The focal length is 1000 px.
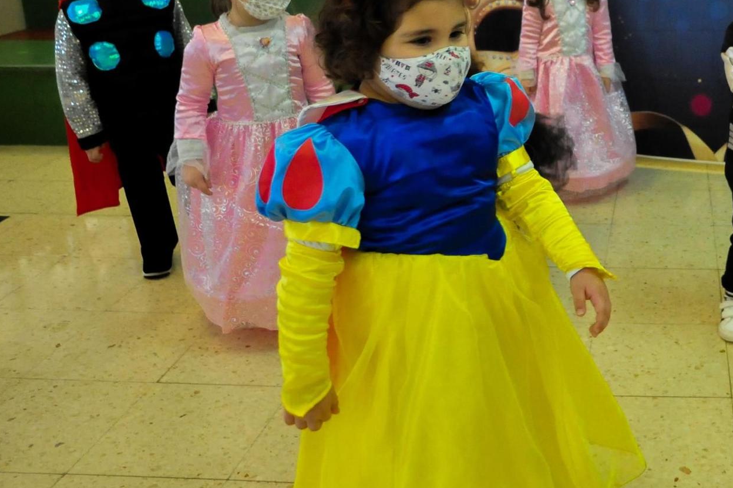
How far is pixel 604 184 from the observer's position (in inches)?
147

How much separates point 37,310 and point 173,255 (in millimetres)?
542

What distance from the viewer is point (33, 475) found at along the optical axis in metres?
2.21

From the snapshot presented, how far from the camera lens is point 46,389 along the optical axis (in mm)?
2604

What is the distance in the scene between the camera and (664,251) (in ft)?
10.5

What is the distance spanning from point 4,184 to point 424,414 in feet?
11.4

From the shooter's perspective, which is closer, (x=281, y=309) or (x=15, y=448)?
(x=281, y=309)

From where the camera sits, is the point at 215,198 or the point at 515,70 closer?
the point at 215,198

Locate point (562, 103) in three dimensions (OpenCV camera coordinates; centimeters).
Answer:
(74, -53, 375)

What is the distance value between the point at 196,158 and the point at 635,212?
5.53 feet

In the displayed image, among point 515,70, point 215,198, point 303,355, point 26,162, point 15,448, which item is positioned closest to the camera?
point 303,355

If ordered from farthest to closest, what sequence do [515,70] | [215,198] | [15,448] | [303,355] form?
[515,70] → [215,198] → [15,448] → [303,355]

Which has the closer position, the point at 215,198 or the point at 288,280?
the point at 288,280

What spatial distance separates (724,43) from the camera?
2.37 meters

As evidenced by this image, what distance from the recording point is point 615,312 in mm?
2767

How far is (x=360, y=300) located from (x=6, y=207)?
3003 millimetres

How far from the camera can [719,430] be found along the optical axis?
6.99 feet

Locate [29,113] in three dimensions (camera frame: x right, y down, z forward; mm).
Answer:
(-1658, -645, 5073)

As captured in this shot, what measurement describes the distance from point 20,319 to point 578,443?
6.35ft

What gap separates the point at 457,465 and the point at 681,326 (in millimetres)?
1442

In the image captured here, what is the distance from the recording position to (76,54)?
3067 millimetres

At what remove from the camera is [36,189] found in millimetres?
4327

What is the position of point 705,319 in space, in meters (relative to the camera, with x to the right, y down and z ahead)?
(0.93, 0.21, 2.69)
